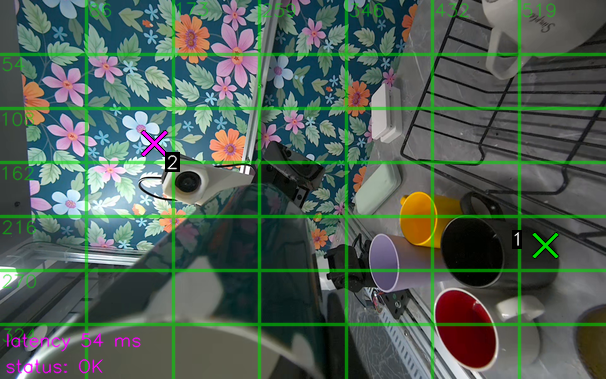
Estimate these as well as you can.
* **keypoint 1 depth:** 253 millimeters
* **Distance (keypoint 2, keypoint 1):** 860 millimeters
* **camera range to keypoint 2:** 625 millimeters
